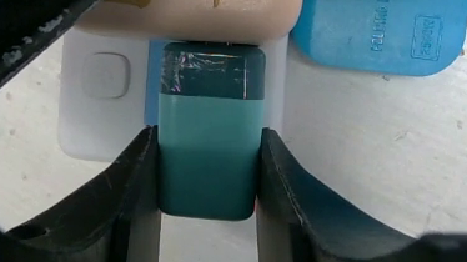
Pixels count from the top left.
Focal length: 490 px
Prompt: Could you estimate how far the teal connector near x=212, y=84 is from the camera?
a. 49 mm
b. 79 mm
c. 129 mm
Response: c.

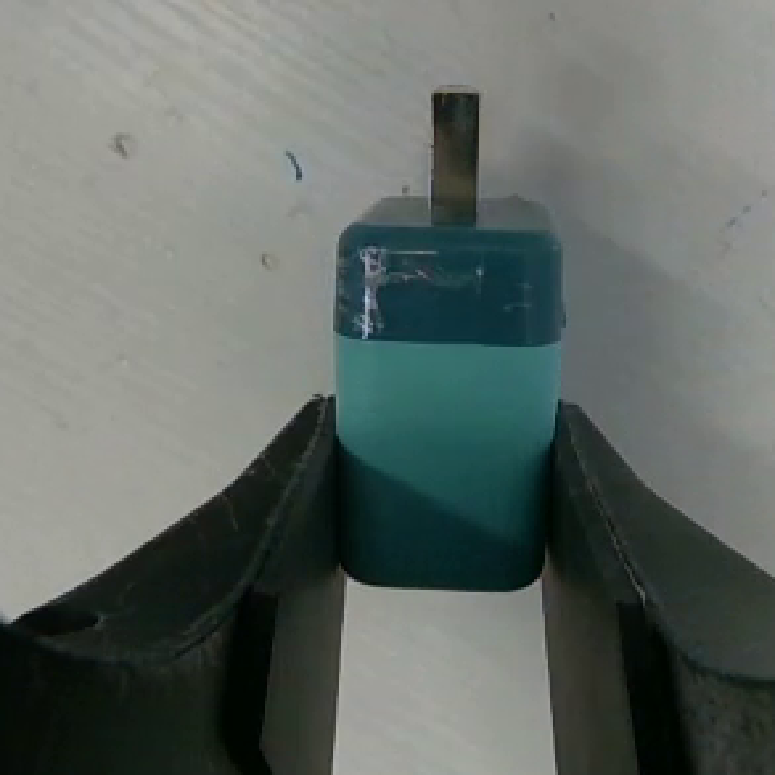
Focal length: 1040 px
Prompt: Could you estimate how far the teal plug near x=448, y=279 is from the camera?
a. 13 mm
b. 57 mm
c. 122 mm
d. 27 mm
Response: c.

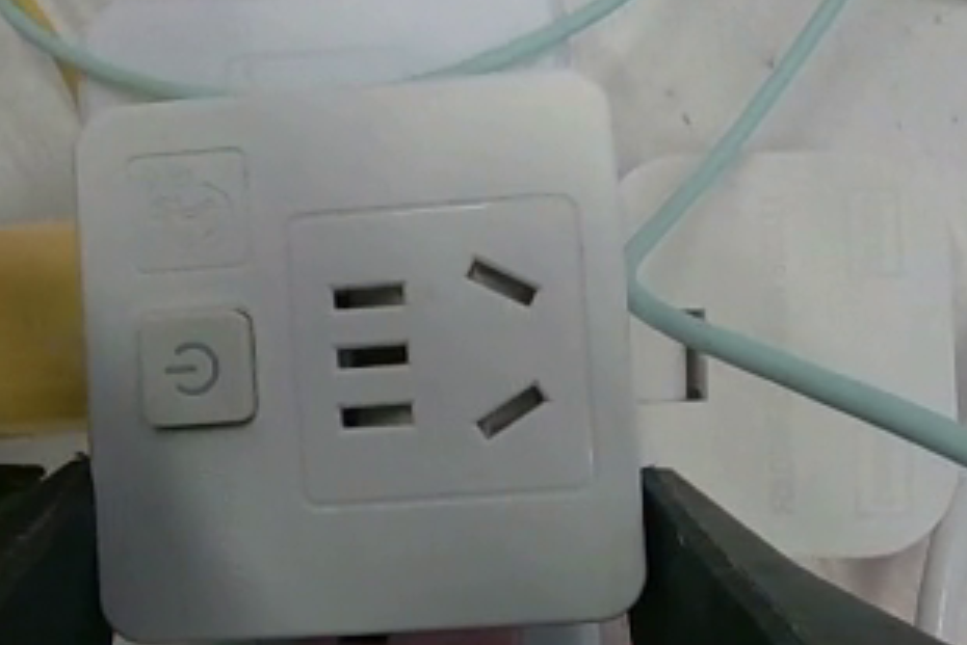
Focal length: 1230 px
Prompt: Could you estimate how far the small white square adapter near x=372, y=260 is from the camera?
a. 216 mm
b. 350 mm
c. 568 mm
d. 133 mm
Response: d.

